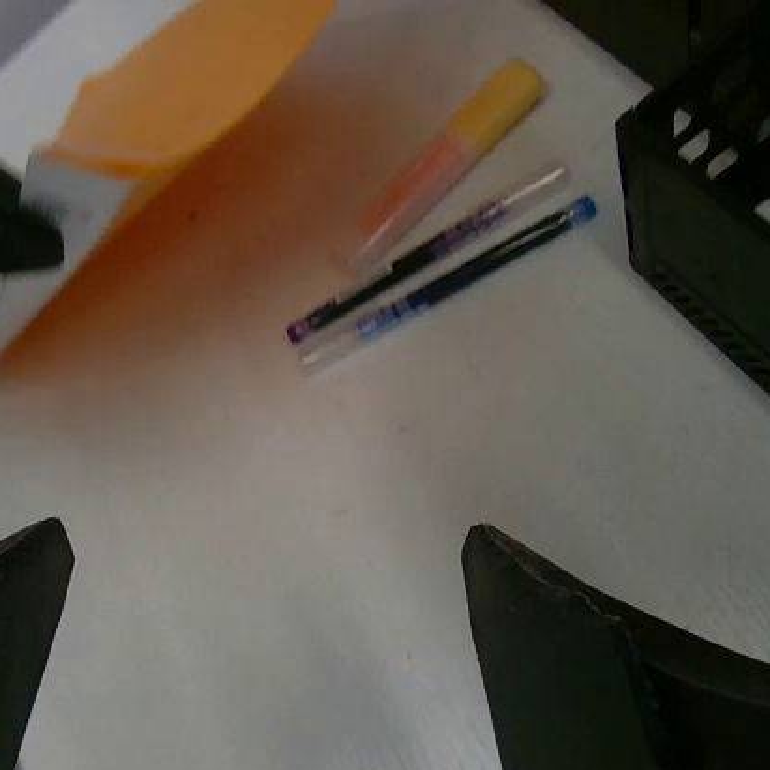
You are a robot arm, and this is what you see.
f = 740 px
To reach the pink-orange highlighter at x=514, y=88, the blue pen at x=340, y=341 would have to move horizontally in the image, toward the right.
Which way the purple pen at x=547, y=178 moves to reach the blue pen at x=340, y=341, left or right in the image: left.
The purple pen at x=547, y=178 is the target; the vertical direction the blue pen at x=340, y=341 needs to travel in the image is up.
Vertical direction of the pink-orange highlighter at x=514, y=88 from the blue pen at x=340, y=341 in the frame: up
